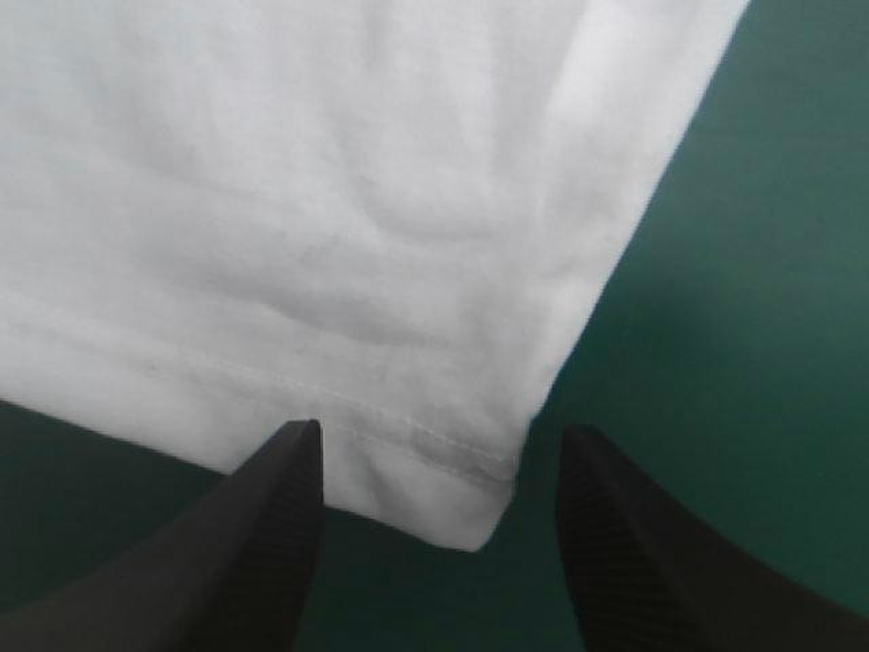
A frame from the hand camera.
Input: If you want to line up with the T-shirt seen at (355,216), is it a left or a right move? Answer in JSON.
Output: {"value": "left"}
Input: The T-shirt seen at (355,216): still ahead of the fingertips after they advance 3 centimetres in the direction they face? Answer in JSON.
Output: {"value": false}
